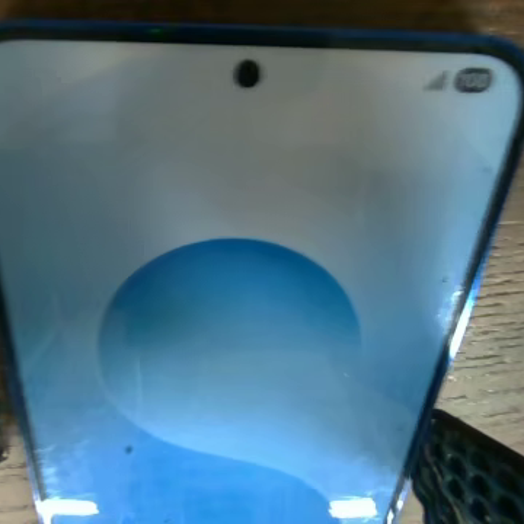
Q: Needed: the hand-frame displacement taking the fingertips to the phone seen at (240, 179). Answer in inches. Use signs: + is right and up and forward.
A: (0.2, 2.1, -0.3)
